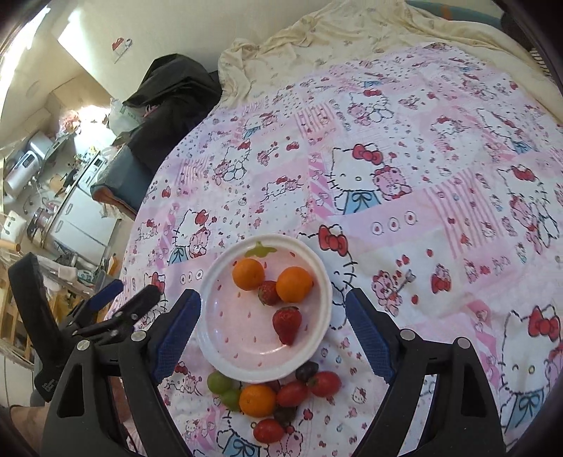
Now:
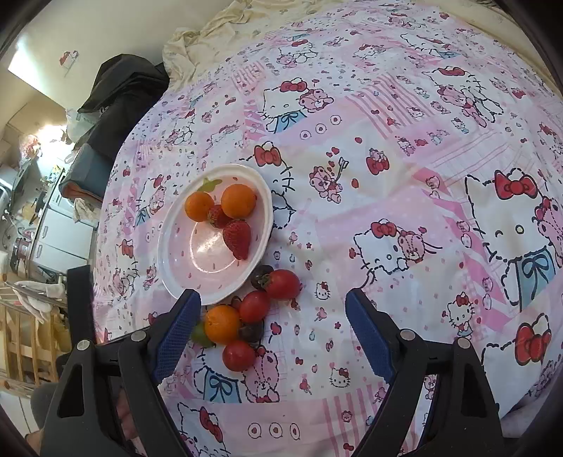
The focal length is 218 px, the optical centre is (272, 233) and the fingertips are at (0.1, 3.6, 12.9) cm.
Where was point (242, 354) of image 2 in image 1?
[272, 430]
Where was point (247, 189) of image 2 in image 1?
[306, 274]
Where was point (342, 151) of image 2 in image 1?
[411, 262]
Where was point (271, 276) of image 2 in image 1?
[318, 379]
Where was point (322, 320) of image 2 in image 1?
[352, 418]
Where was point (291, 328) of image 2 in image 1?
[322, 417]
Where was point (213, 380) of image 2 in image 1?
[237, 443]
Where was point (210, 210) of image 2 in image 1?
[262, 286]
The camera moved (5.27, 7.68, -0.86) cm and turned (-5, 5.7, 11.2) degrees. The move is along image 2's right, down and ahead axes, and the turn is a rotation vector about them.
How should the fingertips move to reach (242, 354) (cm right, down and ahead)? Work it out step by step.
Same point in image 1: (272, 430)
Lens distortion: too large to triangulate
Depth by eye ~ 18.1 cm
Right of the camera ~ -2.8 cm
Down from the camera ~ 11.4 cm
Offset = (right, down, depth) - fingertips = (-2.8, 11.4, 18.1) - (0.1, 3.6, 12.9) = (-2.9, 7.8, 5.2) cm
Is that point where the fingertips would close? no
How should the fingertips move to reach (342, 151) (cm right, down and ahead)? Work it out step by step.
Same point in image 1: (411, 262)
Lens distortion: too large to triangulate
Depth by eye ~ 22.1 cm
Right of the camera ~ 7.7 cm
Down from the camera ~ -9.1 cm
Offset = (right, down, depth) - fingertips = (7.7, -9.1, 22.1) - (0.1, 3.6, 12.9) = (7.6, -12.7, 9.2) cm
Is that point where the fingertips would close? no
